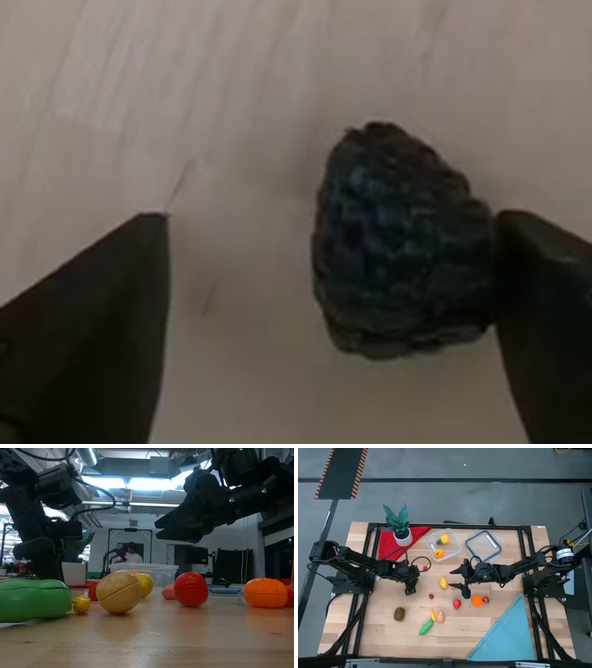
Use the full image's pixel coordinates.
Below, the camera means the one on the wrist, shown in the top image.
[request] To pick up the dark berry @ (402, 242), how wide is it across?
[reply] About 2.0 cm across.
